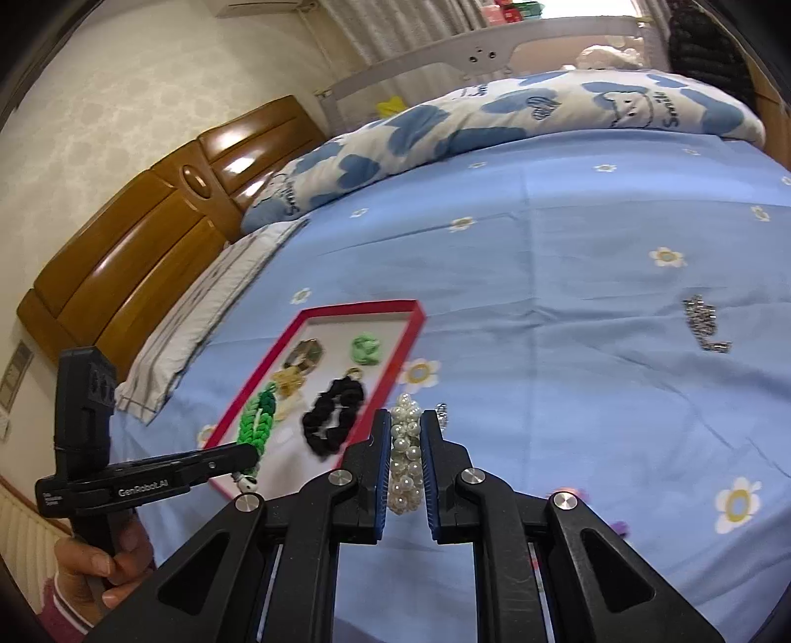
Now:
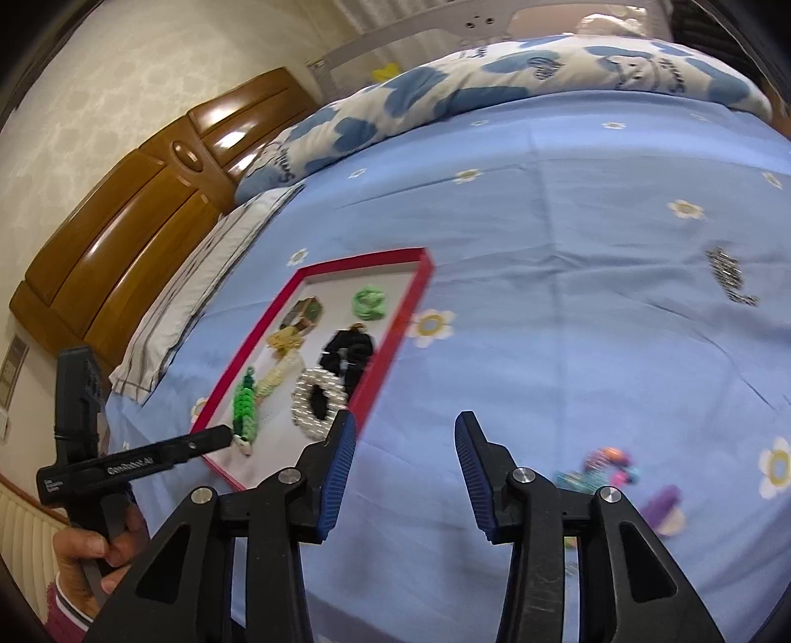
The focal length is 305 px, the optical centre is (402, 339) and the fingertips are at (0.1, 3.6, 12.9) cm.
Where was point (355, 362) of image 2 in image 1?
[349, 406]
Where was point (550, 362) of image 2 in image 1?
[521, 411]
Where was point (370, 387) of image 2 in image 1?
[363, 428]
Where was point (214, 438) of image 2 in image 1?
[237, 457]
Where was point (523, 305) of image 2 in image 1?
[501, 358]
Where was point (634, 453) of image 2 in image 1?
[590, 493]
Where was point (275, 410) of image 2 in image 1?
[278, 444]
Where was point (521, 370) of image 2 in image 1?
[495, 417]
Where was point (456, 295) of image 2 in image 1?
[443, 345]
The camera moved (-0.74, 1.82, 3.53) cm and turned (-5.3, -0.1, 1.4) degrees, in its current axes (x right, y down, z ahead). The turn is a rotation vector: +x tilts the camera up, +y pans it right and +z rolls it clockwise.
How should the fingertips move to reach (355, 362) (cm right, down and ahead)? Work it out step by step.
Same point in image 1: (349, 406)
Lens distortion: too large to triangulate
Estimated depth: about 25.6 cm
Right of the camera = (x - centre x) * depth / focal length = (355 - 402) * 25.6 / 305 = -3.9 cm
Down from the camera = (y - centre y) * depth / focal length = (362 - 339) * 25.6 / 305 = 1.9 cm
Offset = (right, down, depth) - fingertips = (-3.9, 1.9, 25.6) - (0.1, 3.6, 12.9) = (-4.0, -1.7, 12.7) cm
Between the fingers? no
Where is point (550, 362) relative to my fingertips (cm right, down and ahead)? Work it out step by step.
Same point in image 1: (521, 411)
Lens distortion: too large to triangulate
Estimated depth: about 20.1 cm
Right of the camera: about 10.7 cm
Down from the camera: about 1.7 cm
Offset = (right, down, depth) - fingertips = (10.7, 1.7, 20.1) - (0.1, 3.6, 12.9) = (10.6, -1.9, 7.2) cm
Between the fingers? no
